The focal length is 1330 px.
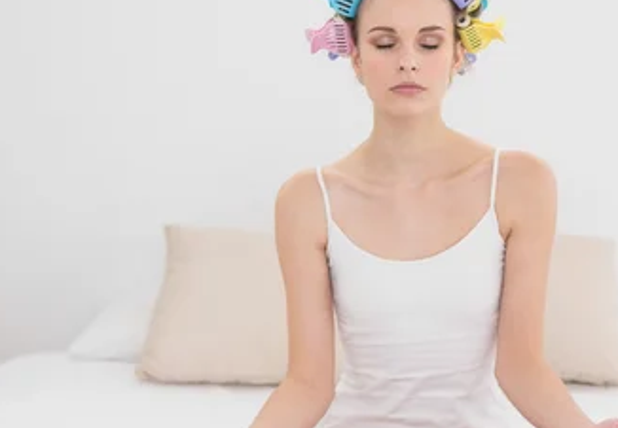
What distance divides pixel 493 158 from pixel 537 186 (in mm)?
87

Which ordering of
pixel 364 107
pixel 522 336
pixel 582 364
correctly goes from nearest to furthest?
1. pixel 522 336
2. pixel 582 364
3. pixel 364 107

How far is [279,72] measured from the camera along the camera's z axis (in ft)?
11.4

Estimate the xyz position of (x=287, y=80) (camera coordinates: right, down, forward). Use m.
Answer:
(-0.06, -0.34, 3.46)

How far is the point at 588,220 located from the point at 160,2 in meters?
1.24

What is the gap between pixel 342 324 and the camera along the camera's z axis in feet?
6.79

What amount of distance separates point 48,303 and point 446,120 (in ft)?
3.74

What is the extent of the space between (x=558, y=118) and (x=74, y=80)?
49.1 inches

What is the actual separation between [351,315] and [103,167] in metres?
1.60

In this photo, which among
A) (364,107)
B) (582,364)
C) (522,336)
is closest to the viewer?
(522,336)

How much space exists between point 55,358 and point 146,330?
0.81 ft

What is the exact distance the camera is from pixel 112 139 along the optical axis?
3.48m

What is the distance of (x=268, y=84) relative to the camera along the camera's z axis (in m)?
3.46

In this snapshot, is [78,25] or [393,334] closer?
[393,334]

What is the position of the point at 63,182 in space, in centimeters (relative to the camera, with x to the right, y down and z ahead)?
(-63, -8, 349)

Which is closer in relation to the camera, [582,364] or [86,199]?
[582,364]

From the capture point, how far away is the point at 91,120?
3481 mm

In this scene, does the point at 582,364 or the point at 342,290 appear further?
the point at 582,364

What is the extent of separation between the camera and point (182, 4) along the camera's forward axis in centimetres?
347

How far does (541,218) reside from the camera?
6.62 ft

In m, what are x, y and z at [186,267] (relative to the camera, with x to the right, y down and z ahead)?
(-0.28, 0.12, 3.08)

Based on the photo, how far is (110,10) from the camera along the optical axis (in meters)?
3.47

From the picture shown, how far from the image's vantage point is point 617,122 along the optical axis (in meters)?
3.41
